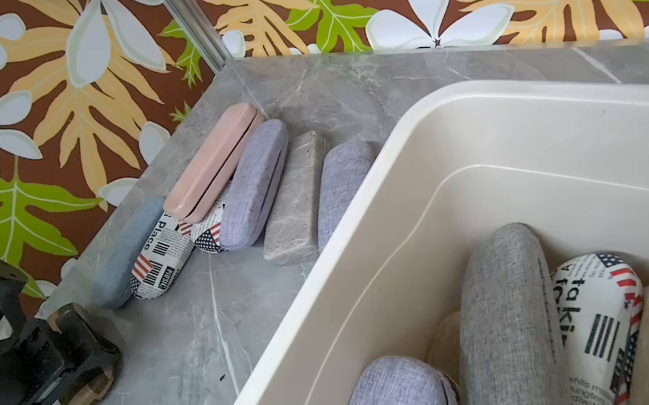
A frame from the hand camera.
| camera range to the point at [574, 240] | 253 mm |
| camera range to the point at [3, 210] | 649 mm |
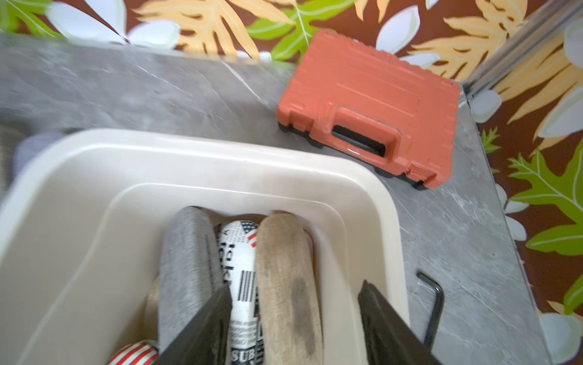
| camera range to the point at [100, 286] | 161 mm |
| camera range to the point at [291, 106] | 299 mm |
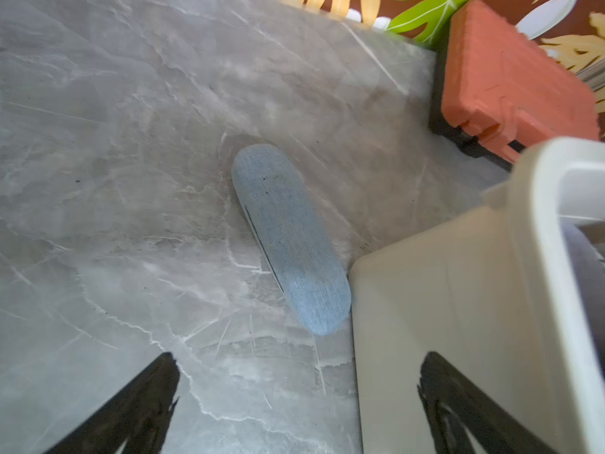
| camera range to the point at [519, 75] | 342 mm |
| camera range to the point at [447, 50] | 355 mm |
